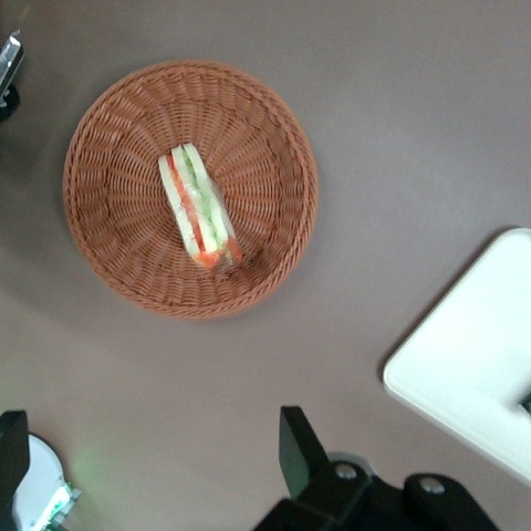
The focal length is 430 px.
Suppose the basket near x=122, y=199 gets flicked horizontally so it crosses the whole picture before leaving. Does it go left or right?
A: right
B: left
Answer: A
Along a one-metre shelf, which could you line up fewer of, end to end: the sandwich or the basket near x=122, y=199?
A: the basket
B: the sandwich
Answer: A
